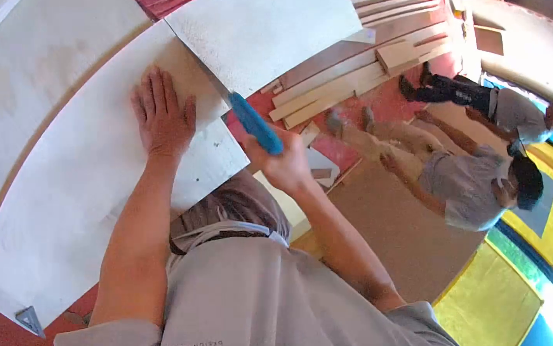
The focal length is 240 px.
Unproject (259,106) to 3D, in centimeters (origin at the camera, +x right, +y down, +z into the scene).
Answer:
(-9.2, -38.1, 132.9)

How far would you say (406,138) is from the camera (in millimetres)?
1584

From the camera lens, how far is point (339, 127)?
5.515 feet

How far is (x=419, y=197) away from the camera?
1097mm

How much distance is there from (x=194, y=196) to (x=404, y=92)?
1983 millimetres

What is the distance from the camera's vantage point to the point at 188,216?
57.8 cm

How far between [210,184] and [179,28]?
37.7 centimetres

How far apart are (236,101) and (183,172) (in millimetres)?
260

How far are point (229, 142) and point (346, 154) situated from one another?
140.9cm

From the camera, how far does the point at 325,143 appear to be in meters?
1.71

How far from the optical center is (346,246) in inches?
14.87

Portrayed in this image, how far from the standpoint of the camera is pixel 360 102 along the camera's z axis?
5.475 feet

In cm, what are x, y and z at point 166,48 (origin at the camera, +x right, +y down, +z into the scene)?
(-20.5, -25.3, 38.9)

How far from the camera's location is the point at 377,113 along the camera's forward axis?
1.76 metres

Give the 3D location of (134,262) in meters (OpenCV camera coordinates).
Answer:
(-0.173, 0.108, 0.240)

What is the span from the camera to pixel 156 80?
40.0 cm

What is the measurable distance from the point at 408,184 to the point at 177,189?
1.15 m
